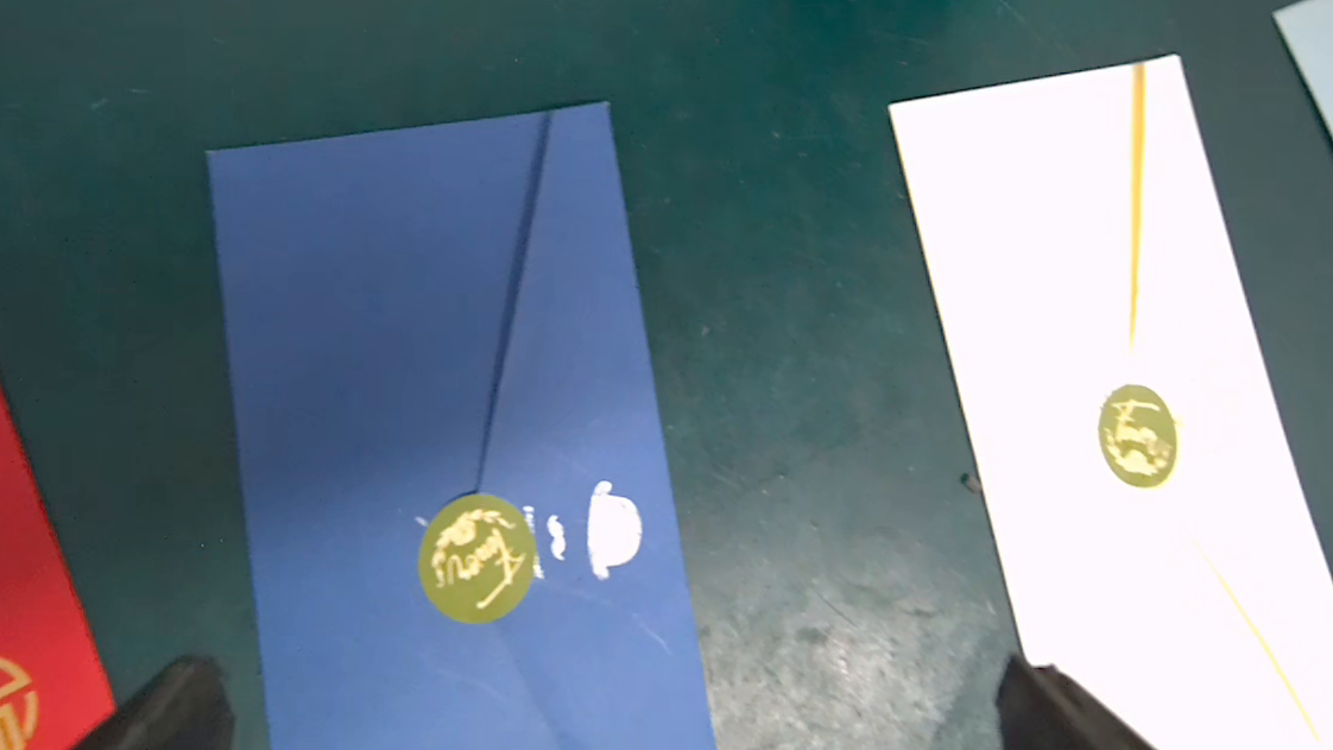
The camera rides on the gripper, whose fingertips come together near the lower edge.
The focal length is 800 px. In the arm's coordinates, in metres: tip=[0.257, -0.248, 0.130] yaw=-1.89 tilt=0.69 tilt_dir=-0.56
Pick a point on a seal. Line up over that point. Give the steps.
Seal: pixel (478, 560)
Where the gripper would land: (530, 554)
Error right in the picture ≈ -0.015 m
Error up in the picture ≈ -0.001 m
Picture right, in the arm's axes = (cos(yaw), sin(yaw)) = (cos(-1.89), sin(-1.89)) = (-0.314, -0.949)
Picture up, in the arm's axes = (-sin(yaw), cos(yaw)) = (0.949, -0.314)
Move = error right × picture right + error up × picture up = -0.015 × (-0.314, -0.949) + (-0.001) × (0.949, -0.314) = (0.004, 0.015) m
Target = tip + move = (0.257, -0.248) + (0.004, 0.015) = (0.261, -0.233) m
Length of the move = √(0.004² + 0.015²) = 0.016 m
Lined up to begin with (within 0.02 m)? 0.016 < 0.02, so yes
